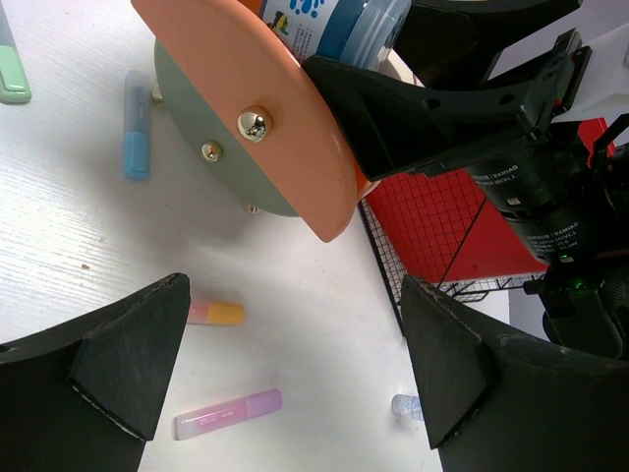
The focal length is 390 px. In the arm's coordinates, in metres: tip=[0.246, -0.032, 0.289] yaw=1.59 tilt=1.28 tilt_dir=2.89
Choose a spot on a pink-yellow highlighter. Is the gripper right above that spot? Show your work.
Pink-yellow highlighter: pixel (210, 418)
Going straight down, the gripper lands at: (103, 323)
Gap right in the picture ≈ 0.110 m
Gap up in the picture ≈ -0.090 m
Picture right, in the arm's axes = (cos(yaw), sin(yaw)) = (cos(1.59), sin(1.59)) = (-0.019, 1.000)
Picture up, in the arm's axes = (-sin(yaw), cos(yaw)) = (-1.000, -0.019)
Move = gap right × picture right + gap up × picture up = 0.110 × (-0.019, 1.000) + (-0.090) × (-1.000, -0.019) = (0.088, 0.112) m
Goal = tip + move = (0.246, -0.032) + (0.088, 0.112) = (0.334, 0.080) m
Length of the move = √(0.088² + 0.112²) = 0.142 m
Lined up (within 0.02 m)? 0.142 ≥ 0.02, so no
